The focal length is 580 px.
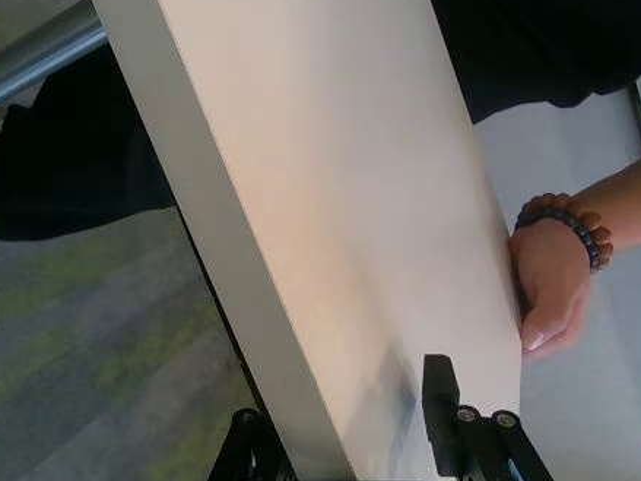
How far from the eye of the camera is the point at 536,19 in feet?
1.63

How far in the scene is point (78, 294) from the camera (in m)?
1.09

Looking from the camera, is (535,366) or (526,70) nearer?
(526,70)

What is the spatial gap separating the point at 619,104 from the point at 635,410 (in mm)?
614

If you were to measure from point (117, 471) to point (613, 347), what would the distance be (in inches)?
38.68

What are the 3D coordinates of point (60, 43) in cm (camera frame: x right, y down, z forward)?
(-16.5, -12.5, 36.3)

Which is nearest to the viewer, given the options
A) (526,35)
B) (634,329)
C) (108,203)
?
(526,35)

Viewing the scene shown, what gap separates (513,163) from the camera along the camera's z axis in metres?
1.09

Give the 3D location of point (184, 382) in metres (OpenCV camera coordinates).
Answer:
(-0.299, 0.311, 1.288)

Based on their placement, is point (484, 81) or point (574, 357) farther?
point (574, 357)

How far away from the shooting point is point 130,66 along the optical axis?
11.6cm

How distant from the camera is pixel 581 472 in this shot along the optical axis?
1.24m

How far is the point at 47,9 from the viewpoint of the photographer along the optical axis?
1185 millimetres

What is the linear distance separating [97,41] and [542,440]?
122.9 centimetres

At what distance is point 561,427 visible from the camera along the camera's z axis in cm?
123.0

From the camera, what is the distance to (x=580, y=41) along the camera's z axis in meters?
0.50

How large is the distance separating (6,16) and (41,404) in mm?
723

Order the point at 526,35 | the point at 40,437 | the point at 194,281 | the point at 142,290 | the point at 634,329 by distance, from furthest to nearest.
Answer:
the point at 194,281 > the point at 142,290 > the point at 634,329 > the point at 40,437 > the point at 526,35

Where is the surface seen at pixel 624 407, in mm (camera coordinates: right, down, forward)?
(617, 338, 1163)

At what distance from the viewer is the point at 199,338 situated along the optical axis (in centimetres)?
136.5

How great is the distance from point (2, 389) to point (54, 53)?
0.74m

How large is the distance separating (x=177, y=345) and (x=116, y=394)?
0.659 ft

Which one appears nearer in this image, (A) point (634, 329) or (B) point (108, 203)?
(B) point (108, 203)
